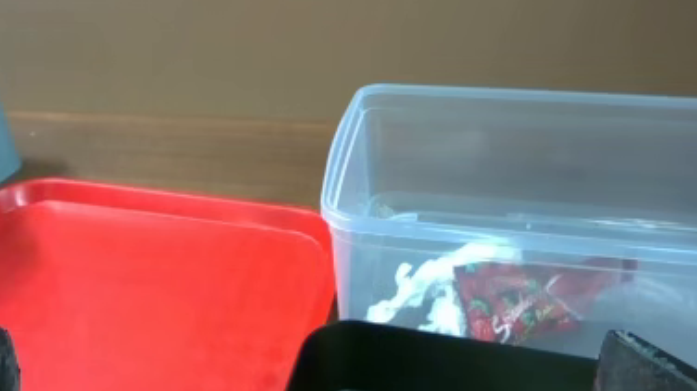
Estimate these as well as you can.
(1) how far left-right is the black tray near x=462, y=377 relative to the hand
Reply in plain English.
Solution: 78mm to the right, approximately.
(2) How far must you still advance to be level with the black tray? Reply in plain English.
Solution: That'd be 152mm.
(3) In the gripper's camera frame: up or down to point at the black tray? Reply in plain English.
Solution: Down.
